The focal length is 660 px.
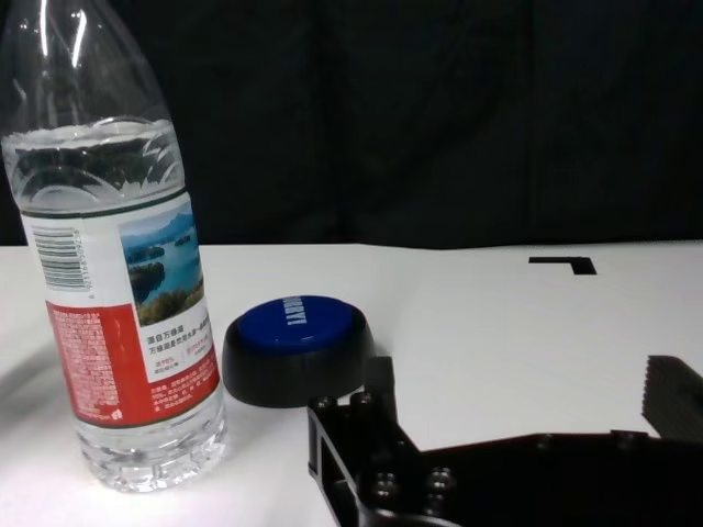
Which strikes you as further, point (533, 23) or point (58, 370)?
point (533, 23)

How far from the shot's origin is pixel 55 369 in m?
0.406

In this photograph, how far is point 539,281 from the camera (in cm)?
49.1

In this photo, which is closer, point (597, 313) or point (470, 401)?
point (470, 401)

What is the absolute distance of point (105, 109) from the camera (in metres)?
0.237

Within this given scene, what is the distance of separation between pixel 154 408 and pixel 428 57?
35.9cm

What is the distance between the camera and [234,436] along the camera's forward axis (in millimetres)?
322

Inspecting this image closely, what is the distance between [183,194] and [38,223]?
0.053 meters

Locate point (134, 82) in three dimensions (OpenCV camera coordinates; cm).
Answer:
(-8.3, -7.0, 24.6)

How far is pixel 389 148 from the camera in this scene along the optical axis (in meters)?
0.561

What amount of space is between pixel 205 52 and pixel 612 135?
33.5 cm

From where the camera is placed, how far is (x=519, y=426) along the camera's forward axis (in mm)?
313

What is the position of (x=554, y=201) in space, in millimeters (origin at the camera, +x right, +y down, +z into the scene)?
(157, -58, 544)

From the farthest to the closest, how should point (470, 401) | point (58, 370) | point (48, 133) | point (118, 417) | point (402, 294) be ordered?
point (402, 294)
point (58, 370)
point (470, 401)
point (118, 417)
point (48, 133)

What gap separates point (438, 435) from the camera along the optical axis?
1.021 feet

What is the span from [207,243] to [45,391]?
0.283 metres

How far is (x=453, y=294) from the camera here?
0.479m

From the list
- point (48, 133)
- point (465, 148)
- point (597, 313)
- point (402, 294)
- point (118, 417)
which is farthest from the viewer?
point (465, 148)

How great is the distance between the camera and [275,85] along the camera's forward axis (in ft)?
1.872

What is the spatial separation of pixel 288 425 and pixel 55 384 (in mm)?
153

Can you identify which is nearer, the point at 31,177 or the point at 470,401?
the point at 31,177

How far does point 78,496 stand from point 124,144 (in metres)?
0.154

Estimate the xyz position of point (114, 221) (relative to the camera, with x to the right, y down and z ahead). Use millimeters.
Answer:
(-89, -19, 242)
